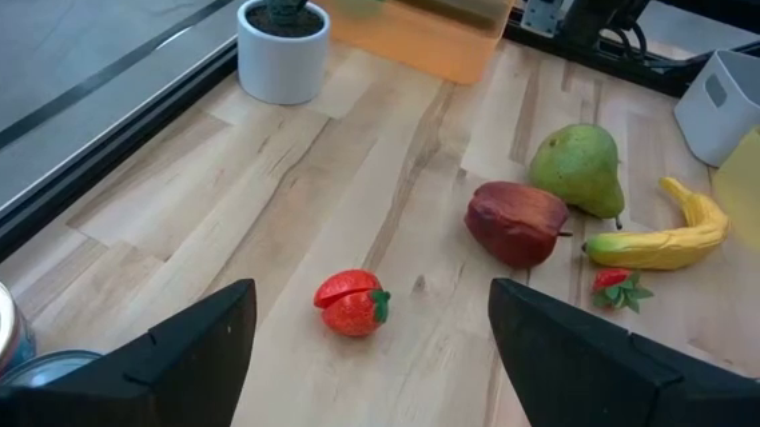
Distance the end effector must still advance to draw even with the strawberry seen at (x=616, y=288)? Use mm. A rough figure will do. Format: JSON
Answer: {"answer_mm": 203}
Looking at the image, how far left or right of the fingertips is the yellow banana seen at (x=660, y=250)? Use mm. A rough figure will do. Format: JSON Positive means right.
Answer: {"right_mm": 268}
How far forward, along the gripper's axis, is the yellow banana seen at (x=660, y=250) from the tips of the jaws? Use mm. A rough figure will do. Format: JSON
Answer: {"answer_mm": 242}
What's the approach-axis offset to the green pear seen at (x=575, y=163) from the fingertips? Use mm. A rough figure will do. Format: JSON
Answer: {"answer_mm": 285}
Give the lateral move that would center the gripper on the green pear seen at (x=575, y=163). Use mm. A rough figure will do. Format: JSON Count right as positive.
Answer: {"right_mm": 203}
From the wrist camera, does the strawberry seen at (x=616, y=288) show up left or right of the gripper? Format: JSON
Answer: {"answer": "right"}
